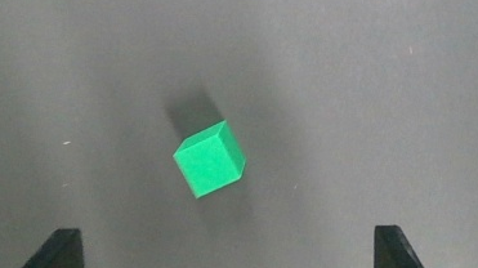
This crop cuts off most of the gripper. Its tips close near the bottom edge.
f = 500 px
Q: Depth estimate for the green cube at column 210, row 159, please.
A. 13.3 inches
B. 27.0 inches
A: A. 13.3 inches
Q: Follow the gripper's pointing line: does it get within 0.6 inches of the green cube at column 210, row 159?
A. Yes
B. No
A: B. No
